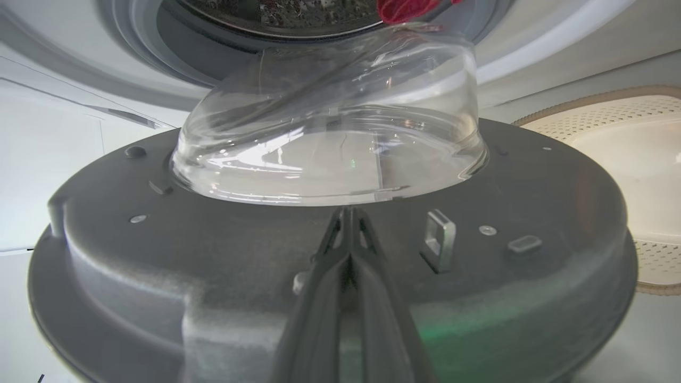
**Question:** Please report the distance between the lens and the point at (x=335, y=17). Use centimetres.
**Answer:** Maybe 30.6 centimetres.

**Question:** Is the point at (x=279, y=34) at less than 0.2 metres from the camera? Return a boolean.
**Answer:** False

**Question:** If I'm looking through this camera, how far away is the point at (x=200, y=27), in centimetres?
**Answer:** I'd say 22.2 centimetres.

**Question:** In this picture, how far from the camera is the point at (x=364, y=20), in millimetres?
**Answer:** Looks like 307 millimetres.

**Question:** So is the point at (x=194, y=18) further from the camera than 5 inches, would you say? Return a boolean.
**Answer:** True

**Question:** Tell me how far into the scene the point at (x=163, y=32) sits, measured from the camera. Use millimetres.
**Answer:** 183 millimetres.

